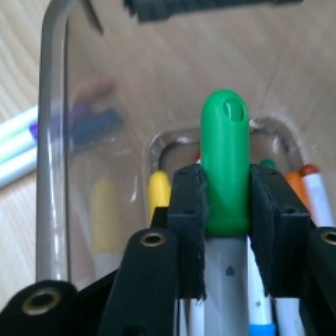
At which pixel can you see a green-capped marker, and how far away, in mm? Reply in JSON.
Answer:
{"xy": [226, 161], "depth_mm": 101}

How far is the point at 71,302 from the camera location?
2.26 inches

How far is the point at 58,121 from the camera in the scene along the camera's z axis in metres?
0.11

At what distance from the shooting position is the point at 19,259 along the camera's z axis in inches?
8.93

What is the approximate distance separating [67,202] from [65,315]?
2.08 inches

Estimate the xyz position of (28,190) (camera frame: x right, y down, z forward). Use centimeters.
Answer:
(-10.6, 1.8, 24.4)

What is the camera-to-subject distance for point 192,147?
0.797ft

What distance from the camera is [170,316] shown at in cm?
4.9

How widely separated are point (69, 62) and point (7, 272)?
0.17 meters

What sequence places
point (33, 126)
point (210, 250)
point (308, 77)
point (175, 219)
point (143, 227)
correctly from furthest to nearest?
point (33, 126), point (143, 227), point (308, 77), point (210, 250), point (175, 219)

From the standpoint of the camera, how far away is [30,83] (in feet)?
0.92

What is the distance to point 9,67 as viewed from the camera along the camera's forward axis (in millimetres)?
288

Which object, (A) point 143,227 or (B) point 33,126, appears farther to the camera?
(B) point 33,126

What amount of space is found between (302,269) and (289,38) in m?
0.15

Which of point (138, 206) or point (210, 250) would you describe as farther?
point (138, 206)

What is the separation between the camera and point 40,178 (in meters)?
0.10

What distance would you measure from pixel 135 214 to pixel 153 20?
0.13 m

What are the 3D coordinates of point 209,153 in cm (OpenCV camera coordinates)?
(1.5, -0.5, 10.5)
